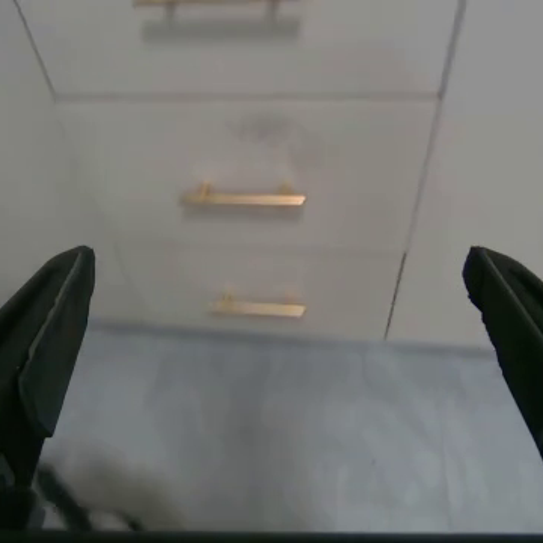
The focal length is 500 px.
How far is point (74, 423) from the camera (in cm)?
83.5
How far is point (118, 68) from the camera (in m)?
0.470
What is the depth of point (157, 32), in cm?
43.8
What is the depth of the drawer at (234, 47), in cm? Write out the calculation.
True span ≈ 37.0 cm
Opposite edges: (36, 47), (447, 47)
Span in the image = 447 - 36 = 411 px
Depth = focal length · true span / span in the image = 500 · 37.0 / 411 = 45.0 cm
